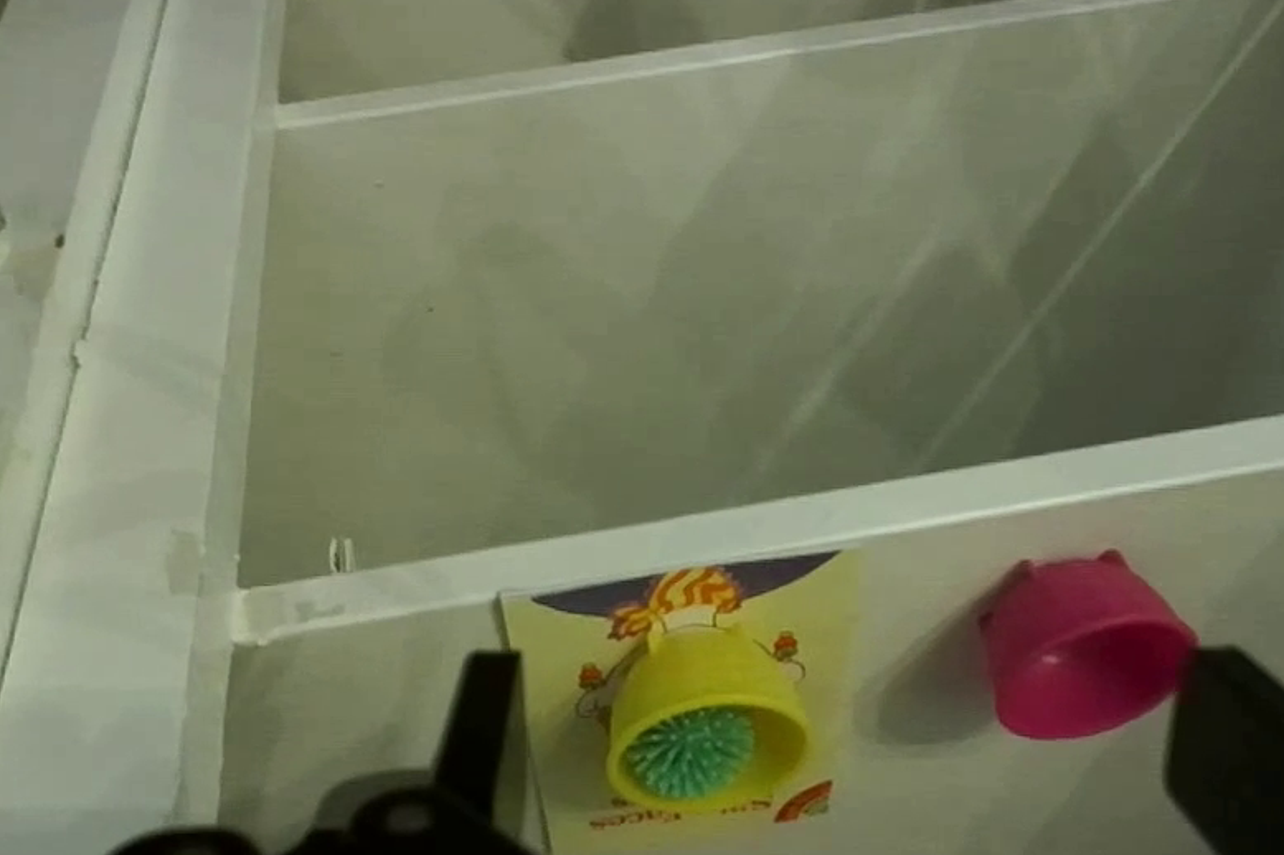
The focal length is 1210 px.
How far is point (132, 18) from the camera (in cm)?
50.4
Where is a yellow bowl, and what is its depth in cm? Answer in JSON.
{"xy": [705, 677], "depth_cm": 32.9}
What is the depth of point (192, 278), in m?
0.396
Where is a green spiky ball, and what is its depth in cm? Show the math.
Location: (692, 751)
Edges: (632, 778), (755, 736)
Apparent size = √((755 − 632)² + (778 − 736)²) = 130 px
Real size ≈ 3.7 cm
Distance = focal length × real size ÷ apparent size = 1210 × 3.7 ÷ 130 = 34.4 cm
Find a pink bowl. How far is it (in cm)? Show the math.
Location: (1057, 636)
Edges: (984, 660), (1190, 630)
Apparent size = √((1190 − 984)² + (660 − 630)²) = 208 px
Real size ≈ 5.6 cm
Distance = focal length × real size ÷ apparent size = 1210 × 5.6 ÷ 208 = 32.6 cm
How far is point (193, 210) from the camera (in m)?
0.423
